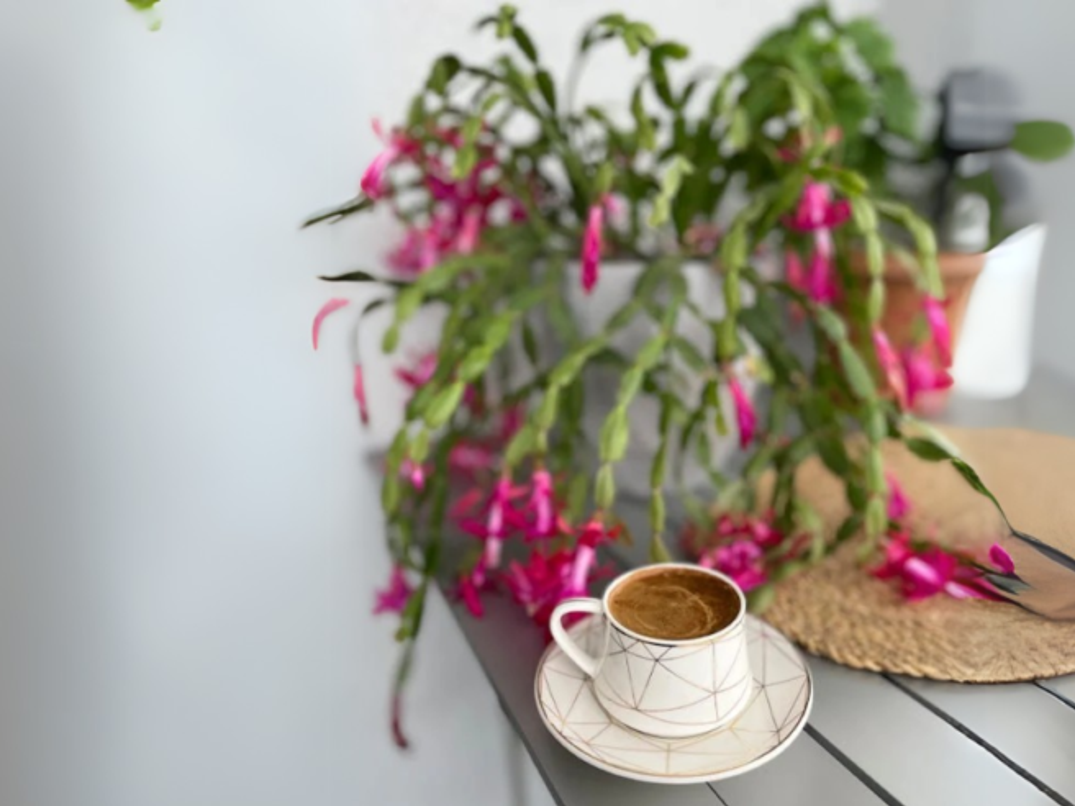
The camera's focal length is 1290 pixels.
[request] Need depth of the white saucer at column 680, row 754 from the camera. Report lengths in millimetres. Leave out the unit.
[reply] 599
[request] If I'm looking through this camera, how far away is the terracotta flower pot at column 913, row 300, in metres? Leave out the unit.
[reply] 0.97
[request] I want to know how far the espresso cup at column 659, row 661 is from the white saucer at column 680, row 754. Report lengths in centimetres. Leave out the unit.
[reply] 4
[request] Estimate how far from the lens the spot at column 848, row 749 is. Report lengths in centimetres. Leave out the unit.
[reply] 65
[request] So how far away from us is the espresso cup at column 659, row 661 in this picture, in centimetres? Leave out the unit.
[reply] 60
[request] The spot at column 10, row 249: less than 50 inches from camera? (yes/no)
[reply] Yes.
